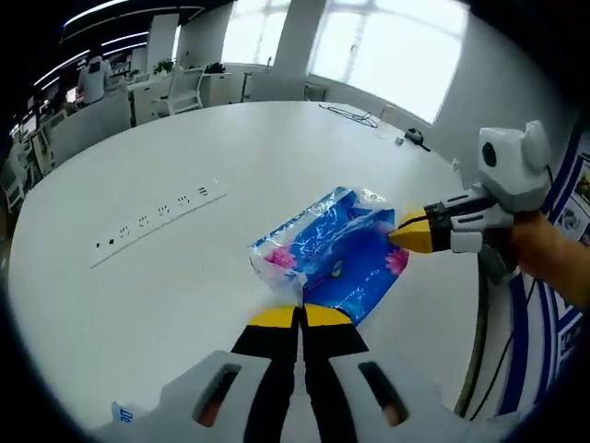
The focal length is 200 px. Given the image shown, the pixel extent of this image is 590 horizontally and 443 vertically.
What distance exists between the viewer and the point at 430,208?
172 mm

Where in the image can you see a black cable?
(355, 115)

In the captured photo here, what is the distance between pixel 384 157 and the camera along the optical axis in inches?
27.07

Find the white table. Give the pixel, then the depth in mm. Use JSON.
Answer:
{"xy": [185, 305], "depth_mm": 185}

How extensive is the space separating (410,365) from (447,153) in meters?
2.126

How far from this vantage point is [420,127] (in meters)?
1.602

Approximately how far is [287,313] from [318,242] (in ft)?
0.217

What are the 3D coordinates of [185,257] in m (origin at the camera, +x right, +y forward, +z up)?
(-0.157, 0.229, -0.053)

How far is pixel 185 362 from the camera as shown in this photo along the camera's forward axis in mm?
138

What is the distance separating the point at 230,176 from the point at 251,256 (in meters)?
0.282

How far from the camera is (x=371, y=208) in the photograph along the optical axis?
18.4 centimetres

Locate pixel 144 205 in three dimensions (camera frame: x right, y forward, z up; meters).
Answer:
(-0.283, 0.267, 0.025)

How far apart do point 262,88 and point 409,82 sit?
1557 millimetres

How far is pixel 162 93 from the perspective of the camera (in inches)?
66.08

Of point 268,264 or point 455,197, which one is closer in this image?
point 268,264

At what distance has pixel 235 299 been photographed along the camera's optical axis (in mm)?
210

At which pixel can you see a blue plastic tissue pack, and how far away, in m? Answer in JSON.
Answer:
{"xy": [327, 254], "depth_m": 0.137}

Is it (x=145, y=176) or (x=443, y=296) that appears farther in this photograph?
(x=145, y=176)

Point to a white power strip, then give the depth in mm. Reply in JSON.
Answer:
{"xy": [158, 221], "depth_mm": 253}

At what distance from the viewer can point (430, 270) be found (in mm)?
314

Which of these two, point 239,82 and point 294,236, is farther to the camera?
point 239,82
